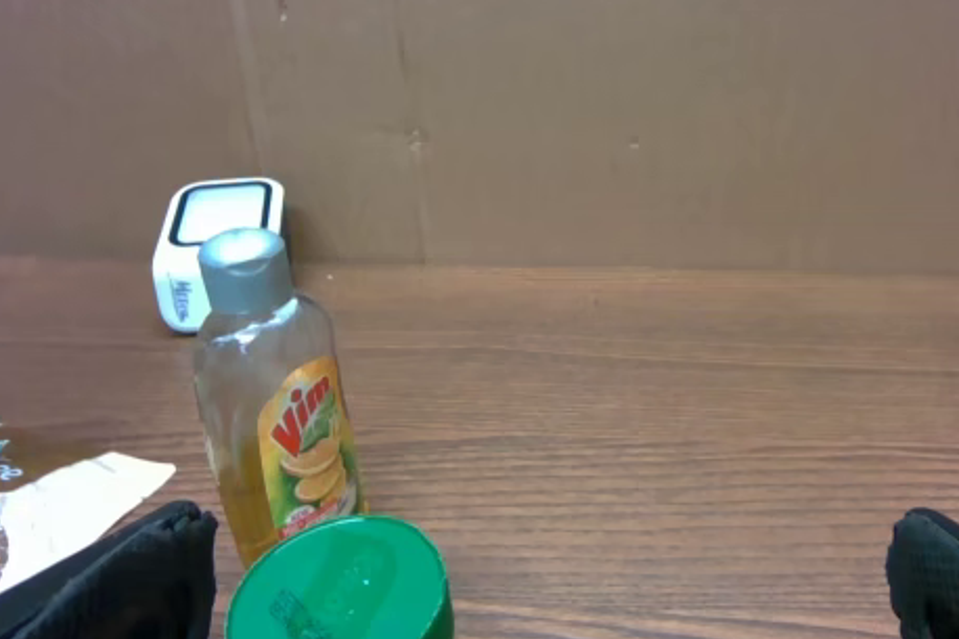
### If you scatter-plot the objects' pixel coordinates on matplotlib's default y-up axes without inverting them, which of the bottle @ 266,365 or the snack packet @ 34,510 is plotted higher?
the snack packet

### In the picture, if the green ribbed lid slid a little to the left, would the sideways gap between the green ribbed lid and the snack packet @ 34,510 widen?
no

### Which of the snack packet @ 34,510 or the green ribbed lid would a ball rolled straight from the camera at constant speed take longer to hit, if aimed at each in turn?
the snack packet

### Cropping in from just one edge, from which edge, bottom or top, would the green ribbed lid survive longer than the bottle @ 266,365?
top

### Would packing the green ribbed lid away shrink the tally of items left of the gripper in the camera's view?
yes

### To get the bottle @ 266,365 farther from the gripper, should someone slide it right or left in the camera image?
left

